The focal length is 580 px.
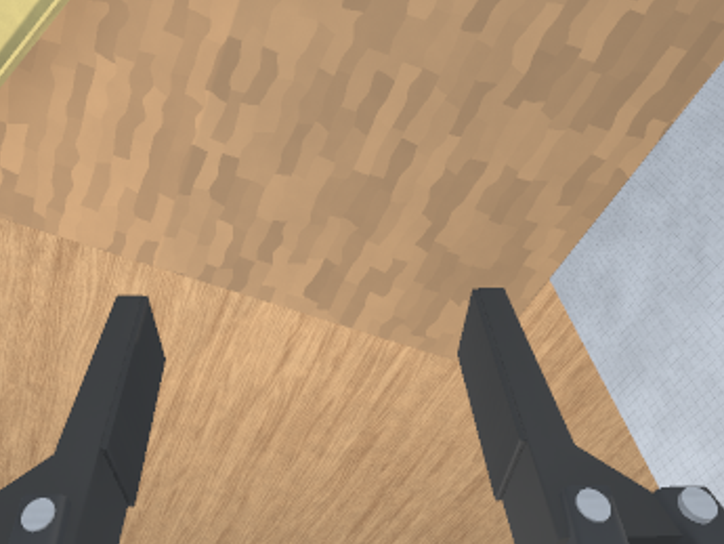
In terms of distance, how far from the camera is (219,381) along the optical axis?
180.3cm

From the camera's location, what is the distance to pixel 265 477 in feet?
6.943

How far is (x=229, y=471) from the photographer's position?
2086 millimetres

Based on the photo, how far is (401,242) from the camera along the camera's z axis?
53.3 centimetres

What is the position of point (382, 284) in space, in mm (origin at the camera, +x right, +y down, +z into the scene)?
(16, 10, 562)

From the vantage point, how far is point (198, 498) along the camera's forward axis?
218.1 centimetres

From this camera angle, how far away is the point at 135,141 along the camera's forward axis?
453 mm

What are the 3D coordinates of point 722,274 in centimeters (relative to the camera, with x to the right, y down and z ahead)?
(36.4, -0.2, 63.9)

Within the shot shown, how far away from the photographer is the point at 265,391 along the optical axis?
184.1 centimetres

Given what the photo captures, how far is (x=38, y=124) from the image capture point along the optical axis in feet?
1.437

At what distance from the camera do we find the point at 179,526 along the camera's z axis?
2287mm

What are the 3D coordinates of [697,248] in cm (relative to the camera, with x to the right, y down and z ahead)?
(36.1, -2.9, 67.5)
